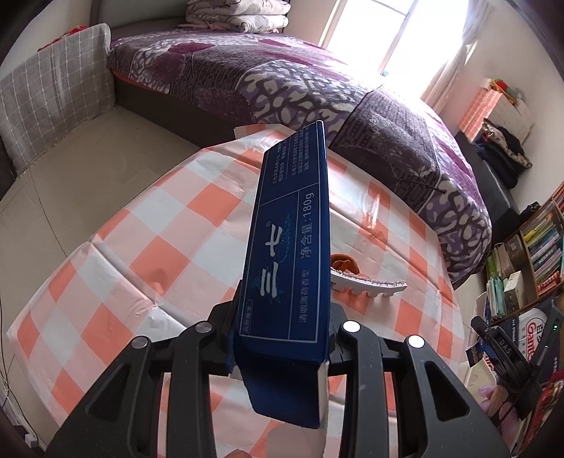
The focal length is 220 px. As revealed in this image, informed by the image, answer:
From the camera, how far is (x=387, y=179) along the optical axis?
1.427 ft

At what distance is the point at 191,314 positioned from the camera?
205 millimetres

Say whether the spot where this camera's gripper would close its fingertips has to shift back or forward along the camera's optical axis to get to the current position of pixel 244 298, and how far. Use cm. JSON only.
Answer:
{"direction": "back", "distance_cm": 4.1}

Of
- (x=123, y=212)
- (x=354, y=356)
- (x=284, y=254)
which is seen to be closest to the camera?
(x=354, y=356)

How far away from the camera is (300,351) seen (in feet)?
0.215

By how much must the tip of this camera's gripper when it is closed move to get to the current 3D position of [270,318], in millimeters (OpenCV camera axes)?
(-2, -3, -53)

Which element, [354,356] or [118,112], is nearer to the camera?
[354,356]

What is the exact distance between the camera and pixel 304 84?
441mm

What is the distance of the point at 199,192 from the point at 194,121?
469 mm

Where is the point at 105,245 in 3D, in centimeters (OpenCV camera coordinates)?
(-21.5, 1.4, 20.7)

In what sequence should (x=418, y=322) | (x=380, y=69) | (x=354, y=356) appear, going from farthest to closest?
(x=380, y=69), (x=418, y=322), (x=354, y=356)

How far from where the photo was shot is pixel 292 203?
0.321 ft

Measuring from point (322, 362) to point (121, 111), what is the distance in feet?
4.056

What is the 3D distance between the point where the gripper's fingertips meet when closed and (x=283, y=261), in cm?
5.0

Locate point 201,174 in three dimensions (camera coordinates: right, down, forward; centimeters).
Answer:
(-11.5, -9.0, 30.6)

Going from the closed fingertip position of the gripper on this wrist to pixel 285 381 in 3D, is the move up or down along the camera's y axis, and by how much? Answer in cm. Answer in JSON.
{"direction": "down", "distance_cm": 2.4}

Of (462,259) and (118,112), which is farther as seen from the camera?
(118,112)

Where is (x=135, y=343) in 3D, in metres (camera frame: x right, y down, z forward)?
(-0.053, 0.041, 0.061)

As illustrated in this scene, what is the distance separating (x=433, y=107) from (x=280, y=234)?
7.982ft

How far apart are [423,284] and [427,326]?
0.074 metres

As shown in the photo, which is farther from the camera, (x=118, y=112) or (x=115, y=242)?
(x=118, y=112)

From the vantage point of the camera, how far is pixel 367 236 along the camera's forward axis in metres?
0.318

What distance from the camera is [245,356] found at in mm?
77

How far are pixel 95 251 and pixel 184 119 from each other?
595 millimetres

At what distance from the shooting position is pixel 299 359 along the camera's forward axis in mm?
65

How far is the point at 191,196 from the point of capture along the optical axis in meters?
0.281

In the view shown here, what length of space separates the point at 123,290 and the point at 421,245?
490 millimetres
